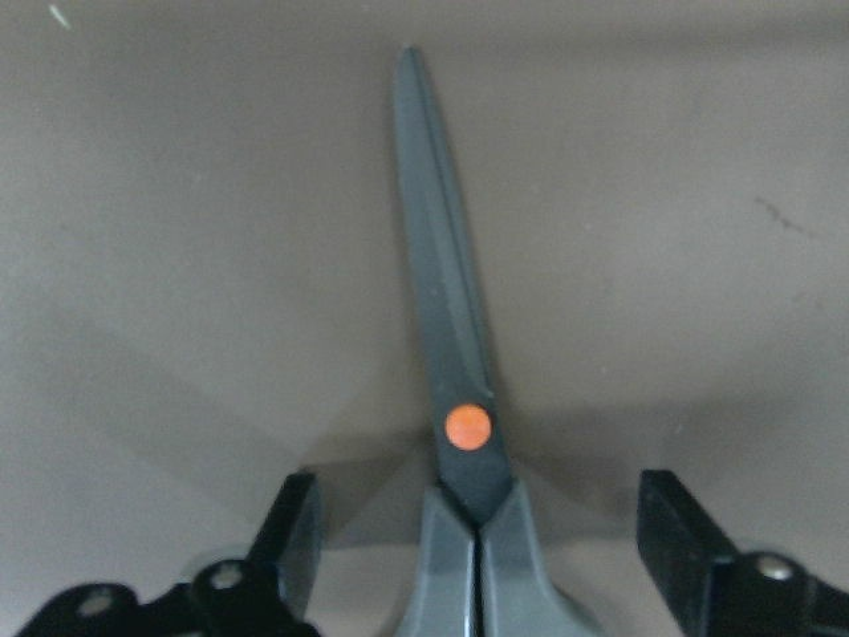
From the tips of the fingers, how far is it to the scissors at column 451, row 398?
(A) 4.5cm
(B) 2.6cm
A
